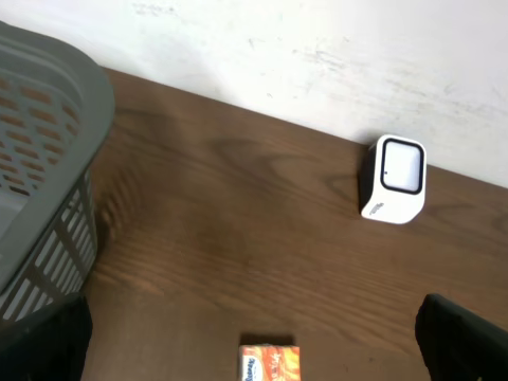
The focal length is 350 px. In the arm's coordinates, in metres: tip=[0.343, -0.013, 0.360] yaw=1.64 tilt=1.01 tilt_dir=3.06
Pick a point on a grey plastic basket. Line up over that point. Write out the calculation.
Grey plastic basket: at (12, 102)
Spot straight below the gripper: (176, 374)
Offset right in the picture ≈ -0.191 m
Offset up in the picture ≈ 0.220 m
Picture right, in the arm's axes = (cos(yaw), sin(yaw)) = (cos(1.64), sin(1.64)) = (-0.069, 0.998)
Picture up, in the arm's axes = (-sin(yaw), cos(yaw)) = (-0.998, -0.069)
Move = offset right × picture right + offset up × picture up = -0.191 × (-0.069, 0.998) + 0.220 × (-0.998, -0.069) = (-0.206, -0.206) m
Goal = tip + move = (0.343, -0.013) + (-0.206, -0.206) = (0.137, -0.219) m
Length of the move = √((-0.206)² + (-0.206)²) = 0.291 m
Already lined up (within 0.02 m)? 0.291 ≥ 0.02, so no
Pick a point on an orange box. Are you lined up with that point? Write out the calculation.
Orange box: at (271, 363)
Spot straight below the gripper: (176, 374)
Offset right in the picture ≈ 0.108 m
Offset up in the picture ≈ 0.013 m
Picture right, in the arm's axes = (cos(yaw), sin(yaw)) = (cos(1.64), sin(1.64)) = (-0.069, 0.998)
Picture up, in the arm's axes = (-sin(yaw), cos(yaw)) = (-0.998, -0.069)
Move = offset right × picture right + offset up × picture up = 0.108 × (-0.069, 0.998) + 0.013 × (-0.998, -0.069) = (-0.020, 0.107) m
Goal = tip + move = (0.343, -0.013) + (-0.020, 0.107) = (0.323, 0.094) m
Length of the move = √((-0.020)² + 0.107²) = 0.109 m
Lined up (within 0.02 m)? 0.109 ≥ 0.02, so no
